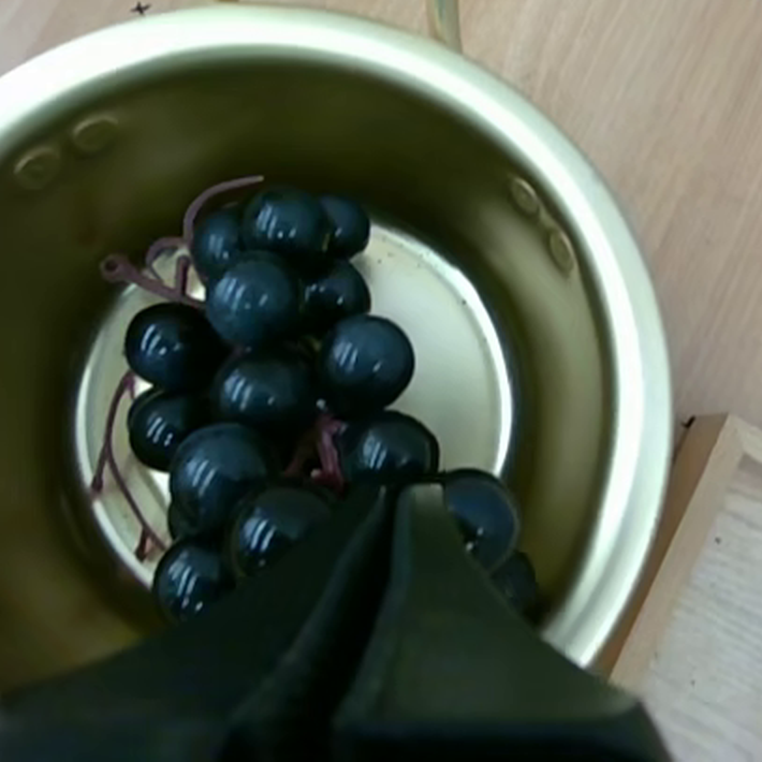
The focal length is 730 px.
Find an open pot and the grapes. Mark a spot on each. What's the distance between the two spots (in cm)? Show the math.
Open pot: at (626, 351), depth: about 14.9 cm
Grapes: at (261, 304), depth: about 15.3 cm
Offset in the image plane: about 7.7 cm
Depth offset = 15.3 - 14.9 = 0.4 cm
Total distance = sqrt(offset in the image plane^2 + depth offset^2) = sqrt(7.7^2 + 0.4^2) = 7.7 cm
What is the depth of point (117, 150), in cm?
16.7
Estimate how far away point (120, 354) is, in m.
0.199
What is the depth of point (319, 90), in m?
0.167
